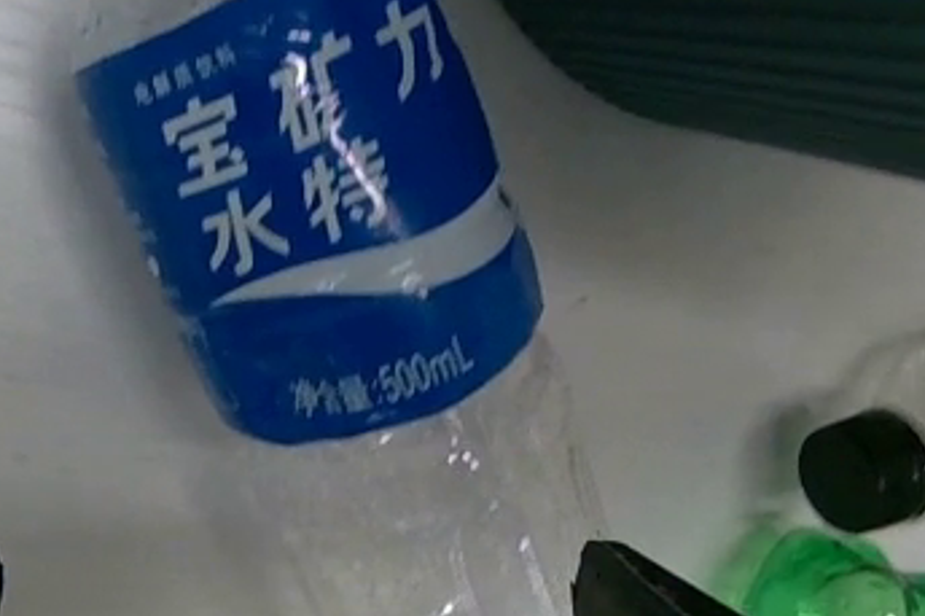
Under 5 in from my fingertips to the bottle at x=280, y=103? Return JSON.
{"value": true}
